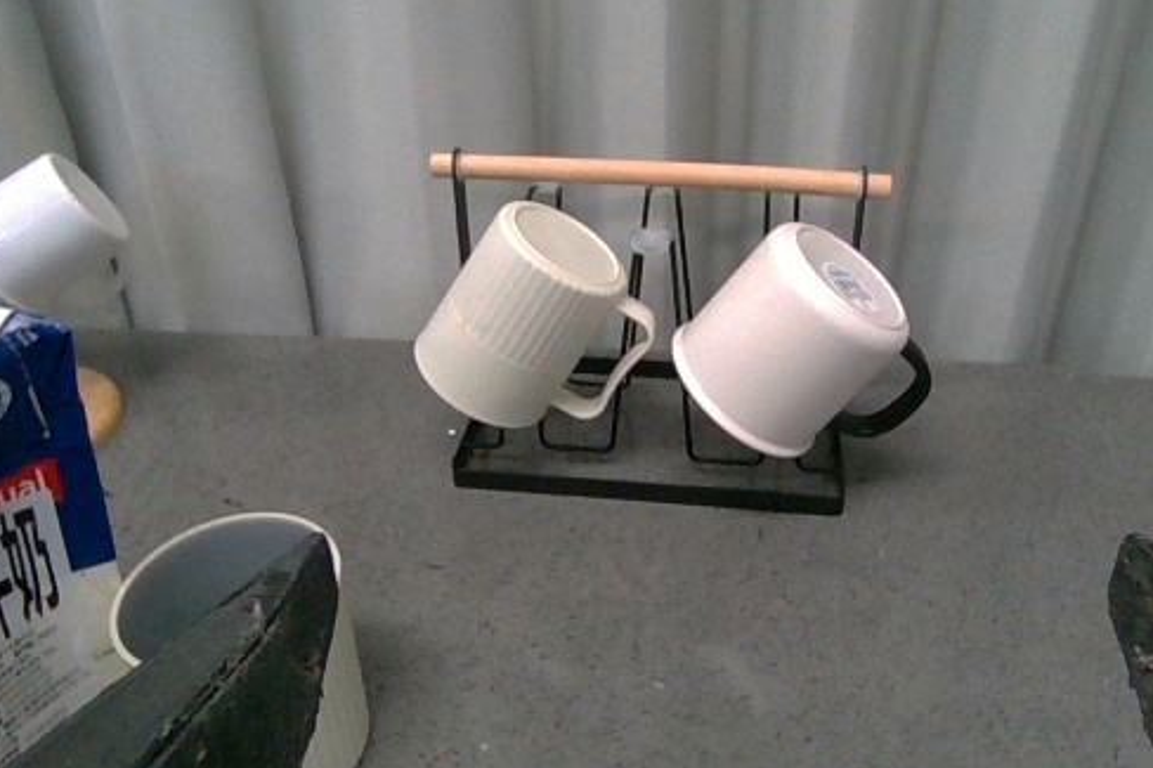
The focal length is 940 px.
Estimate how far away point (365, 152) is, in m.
0.64
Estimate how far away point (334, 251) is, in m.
0.68
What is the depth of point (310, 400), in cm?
63.1
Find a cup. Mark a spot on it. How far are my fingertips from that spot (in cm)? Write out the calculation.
Where the fingertips would meet: pixel (701, 558), depth ≈ 10.0 cm
Cup: pixel (539, 287), depth ≈ 45.8 cm
Forward = object depth − fingertip depth = 45.8 − 10.0 = 35.8 cm
Right of the fingertips ≈ -5.0 cm
Down from the fingertips ≈ -5.2 cm
Total distance = √(forward² + right² + down²) = √(35.8² + (-5.0)² + (-5.2)²) = 36.5 cm
